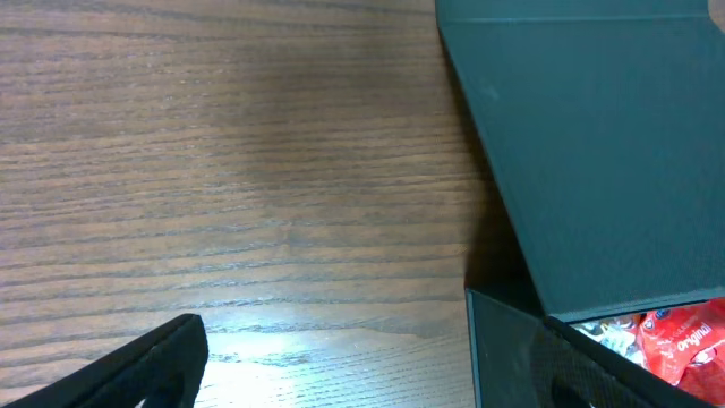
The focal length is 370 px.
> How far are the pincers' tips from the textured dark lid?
8.6 in
